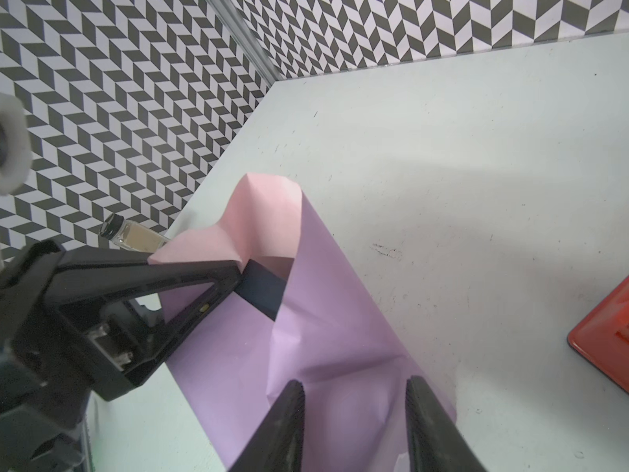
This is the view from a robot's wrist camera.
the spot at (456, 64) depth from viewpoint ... 36cm
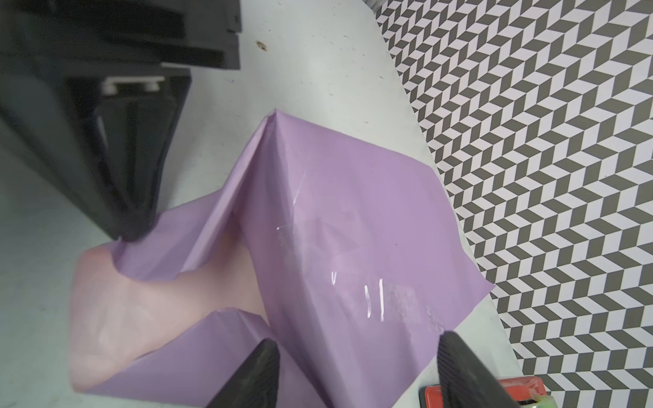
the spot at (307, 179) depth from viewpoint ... 12cm
